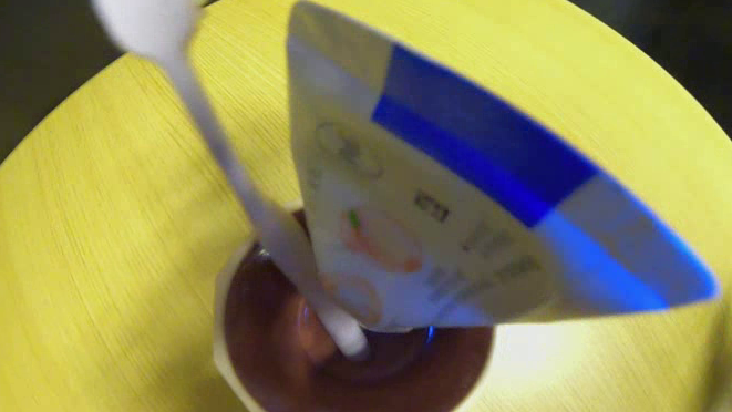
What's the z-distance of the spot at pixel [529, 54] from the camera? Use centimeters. 28.2 cm
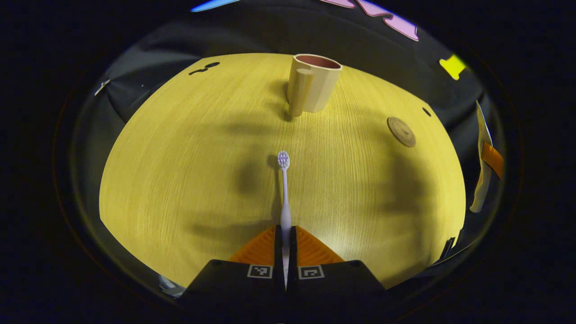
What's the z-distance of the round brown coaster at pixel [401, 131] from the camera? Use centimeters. 23.4 cm
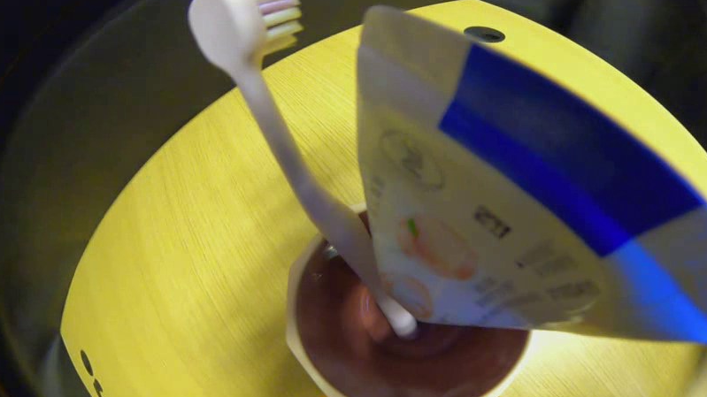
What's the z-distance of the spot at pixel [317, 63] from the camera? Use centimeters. 30.9 cm
